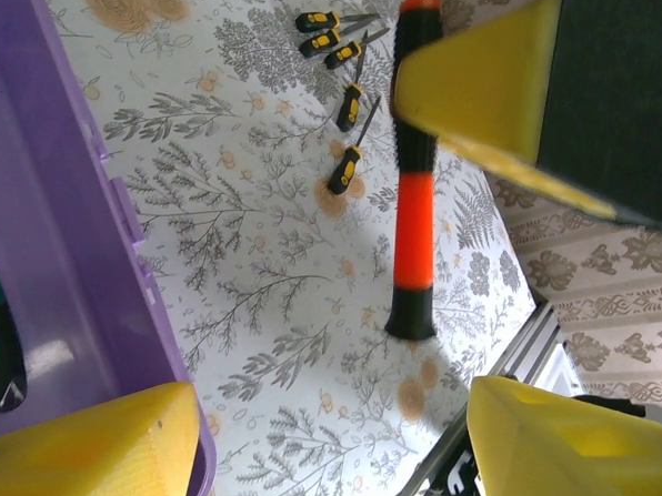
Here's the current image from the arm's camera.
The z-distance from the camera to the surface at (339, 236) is 15.5 inches.
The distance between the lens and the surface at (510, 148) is 3.7 inches.
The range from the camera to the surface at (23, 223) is 8.8 inches.
